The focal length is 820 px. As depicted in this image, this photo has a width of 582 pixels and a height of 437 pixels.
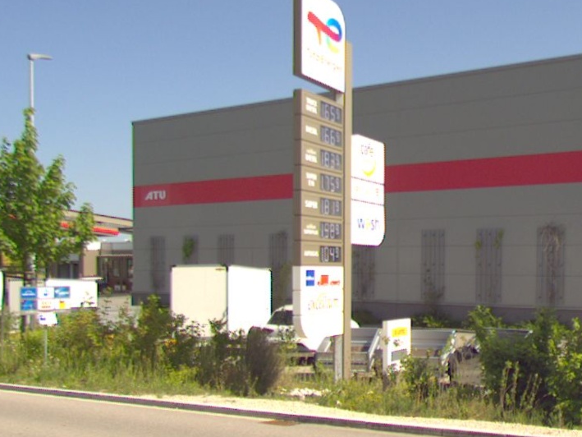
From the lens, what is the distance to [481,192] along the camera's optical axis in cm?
2820

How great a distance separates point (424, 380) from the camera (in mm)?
12887

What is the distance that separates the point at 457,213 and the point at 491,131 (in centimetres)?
305

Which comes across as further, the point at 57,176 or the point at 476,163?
the point at 476,163

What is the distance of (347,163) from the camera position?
14.0 meters

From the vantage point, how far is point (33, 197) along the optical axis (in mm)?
19767

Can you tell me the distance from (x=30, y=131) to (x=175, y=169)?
16916 mm

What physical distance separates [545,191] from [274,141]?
13.1m

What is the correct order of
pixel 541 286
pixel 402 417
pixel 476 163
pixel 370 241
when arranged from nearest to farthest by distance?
pixel 402 417
pixel 370 241
pixel 541 286
pixel 476 163

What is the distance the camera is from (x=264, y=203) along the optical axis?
118ft

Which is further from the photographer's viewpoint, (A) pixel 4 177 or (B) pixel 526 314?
(B) pixel 526 314

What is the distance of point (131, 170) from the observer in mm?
42762

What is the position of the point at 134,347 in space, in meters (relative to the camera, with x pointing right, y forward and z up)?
(-2.98, 16.88, -2.47)

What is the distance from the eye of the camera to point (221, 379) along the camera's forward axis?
13.7m

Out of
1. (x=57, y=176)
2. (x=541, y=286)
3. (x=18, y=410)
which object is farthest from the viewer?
(x=541, y=286)

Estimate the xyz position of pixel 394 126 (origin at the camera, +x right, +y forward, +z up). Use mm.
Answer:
(3928, 31190, 3422)

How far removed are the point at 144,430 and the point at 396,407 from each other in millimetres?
3317

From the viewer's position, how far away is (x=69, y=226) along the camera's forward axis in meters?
20.4

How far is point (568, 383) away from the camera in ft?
33.1

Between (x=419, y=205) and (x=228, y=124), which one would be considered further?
(x=228, y=124)

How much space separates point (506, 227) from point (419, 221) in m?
3.75

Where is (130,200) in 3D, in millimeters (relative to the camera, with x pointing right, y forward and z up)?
(-7494, 42653, 775)

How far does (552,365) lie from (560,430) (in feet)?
3.35
